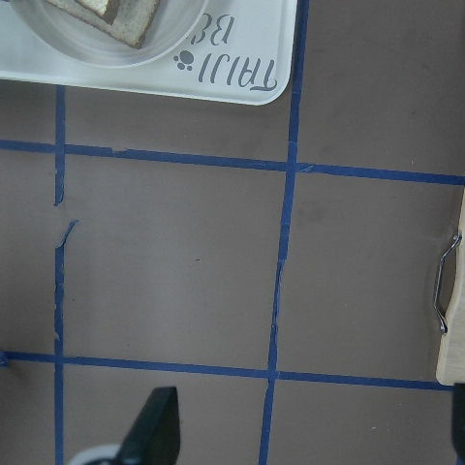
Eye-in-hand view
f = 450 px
Question: What's the camera's distance to the bread at 129,26? (in meters) Number only.
Answer: 0.426

Question: Is the bread at 129,26 located on the left relative to the gripper in this image? Reply YES or NO.
Answer: YES

Question: Up or down, going by the wrist camera, to point the end effector at the bread at 129,26?
Answer: up

